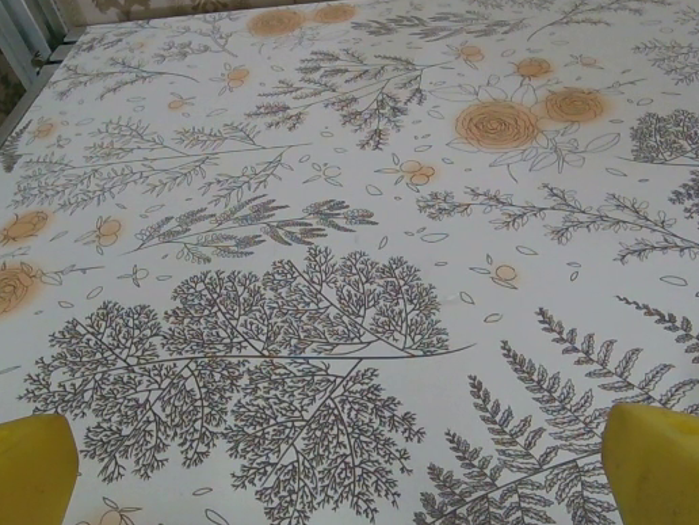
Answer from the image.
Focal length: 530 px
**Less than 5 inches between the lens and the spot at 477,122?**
No

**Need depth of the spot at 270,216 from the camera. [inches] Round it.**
It's roughly 9 inches from the lens.

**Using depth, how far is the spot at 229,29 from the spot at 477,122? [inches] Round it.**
It's about 8 inches.

